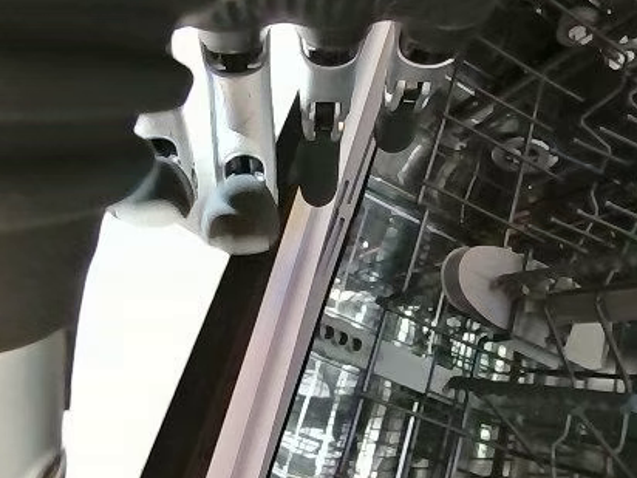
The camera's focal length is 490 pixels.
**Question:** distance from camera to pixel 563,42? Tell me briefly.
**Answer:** 15.8 in or so.

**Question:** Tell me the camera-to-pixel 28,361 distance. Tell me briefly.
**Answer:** 2.3 in, roughly.

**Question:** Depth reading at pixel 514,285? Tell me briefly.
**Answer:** Somewhere near 13.9 in.

